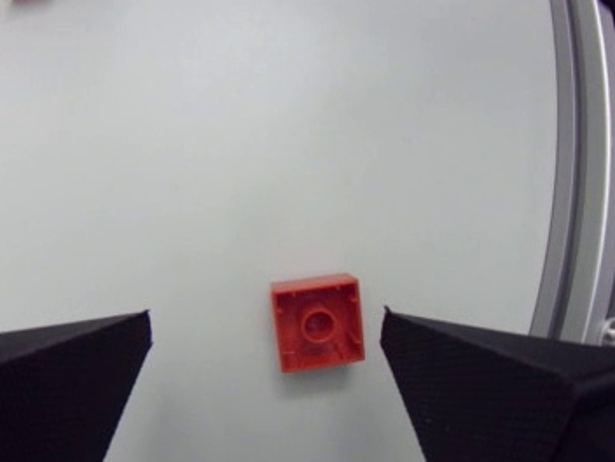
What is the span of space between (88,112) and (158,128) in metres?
0.04

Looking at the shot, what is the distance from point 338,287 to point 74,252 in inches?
4.43

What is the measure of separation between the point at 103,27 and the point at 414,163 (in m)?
0.15

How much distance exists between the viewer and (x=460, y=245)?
170 millimetres

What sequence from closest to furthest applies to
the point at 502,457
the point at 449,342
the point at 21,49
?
the point at 502,457 < the point at 449,342 < the point at 21,49

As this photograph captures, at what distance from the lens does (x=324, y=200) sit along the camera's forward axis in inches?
6.40

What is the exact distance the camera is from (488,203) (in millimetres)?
172

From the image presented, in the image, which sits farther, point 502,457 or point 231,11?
point 231,11

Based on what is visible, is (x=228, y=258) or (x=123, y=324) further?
(x=228, y=258)

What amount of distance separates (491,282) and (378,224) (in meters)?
0.06

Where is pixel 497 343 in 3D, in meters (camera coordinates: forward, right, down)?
(0.067, 0.036, 0.021)

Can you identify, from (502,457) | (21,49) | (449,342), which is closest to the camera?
(502,457)

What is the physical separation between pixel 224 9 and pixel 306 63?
45mm

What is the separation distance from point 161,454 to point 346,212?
0.14m

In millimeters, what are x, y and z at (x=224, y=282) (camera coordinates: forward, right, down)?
(159, -34, 21)

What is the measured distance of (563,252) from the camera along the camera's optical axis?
0.16 metres

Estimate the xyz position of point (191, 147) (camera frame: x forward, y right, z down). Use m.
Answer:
(0.155, -0.047, -0.034)

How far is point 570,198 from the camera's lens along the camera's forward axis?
0.16 m

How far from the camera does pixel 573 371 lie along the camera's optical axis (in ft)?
0.16

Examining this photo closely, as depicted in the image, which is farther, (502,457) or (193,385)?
(193,385)

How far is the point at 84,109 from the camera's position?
0.489ft

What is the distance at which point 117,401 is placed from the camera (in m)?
0.09

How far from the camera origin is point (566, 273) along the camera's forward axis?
15.9cm
